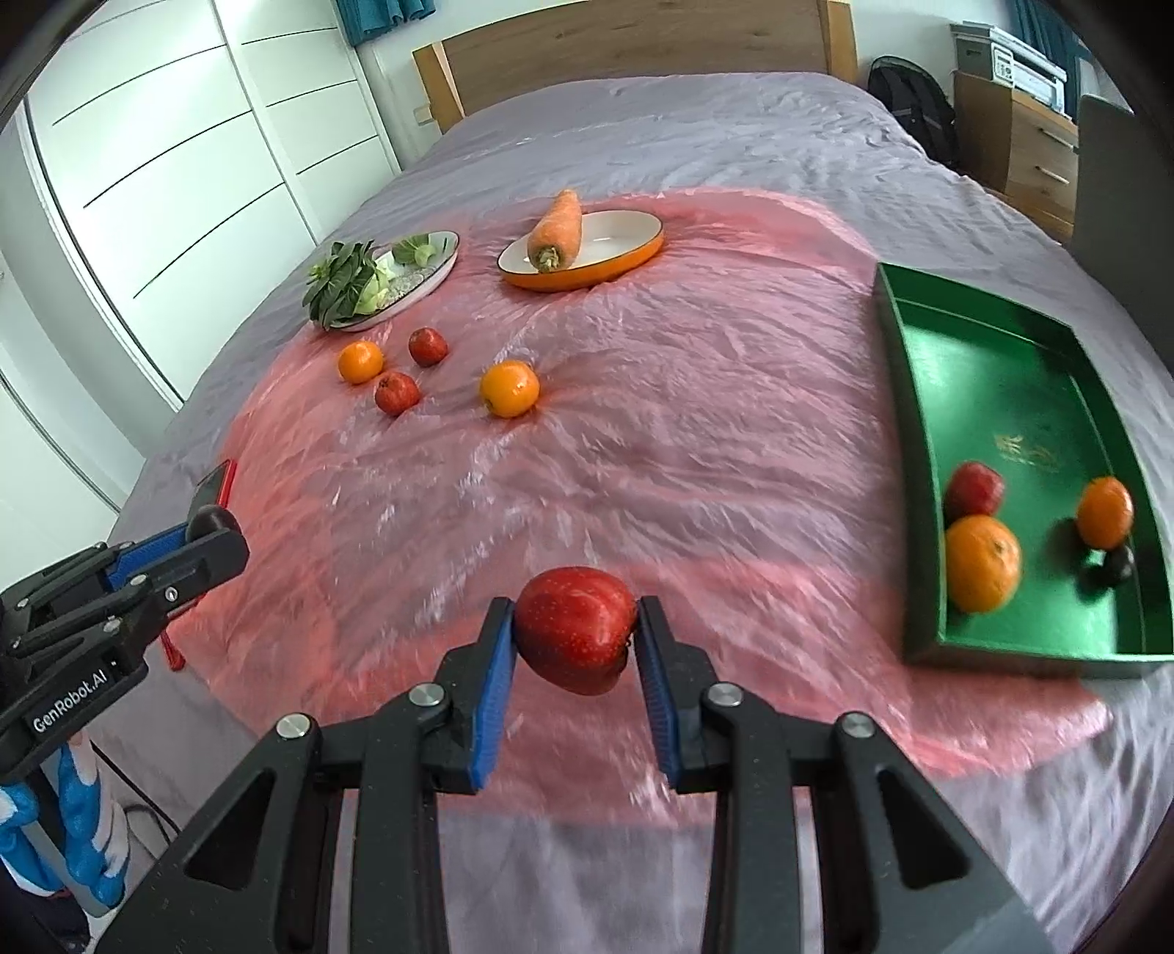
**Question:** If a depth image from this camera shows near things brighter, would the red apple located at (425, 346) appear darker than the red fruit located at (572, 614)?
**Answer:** Yes.

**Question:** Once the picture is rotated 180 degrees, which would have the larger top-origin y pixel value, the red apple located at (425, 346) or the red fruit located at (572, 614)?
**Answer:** The red apple.

